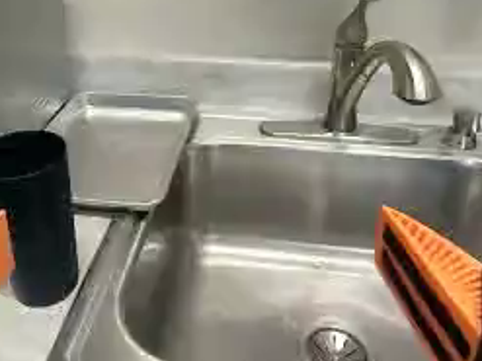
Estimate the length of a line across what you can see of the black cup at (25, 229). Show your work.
Physical size ~ 17.7 cm
Edge pixels: (14, 134), (35, 304)
Size in the image = sqrt((35 - 14)**2 + (304 - 134)**2) = 171 px
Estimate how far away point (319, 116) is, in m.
0.827
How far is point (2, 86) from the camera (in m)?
0.622
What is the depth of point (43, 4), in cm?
72.8
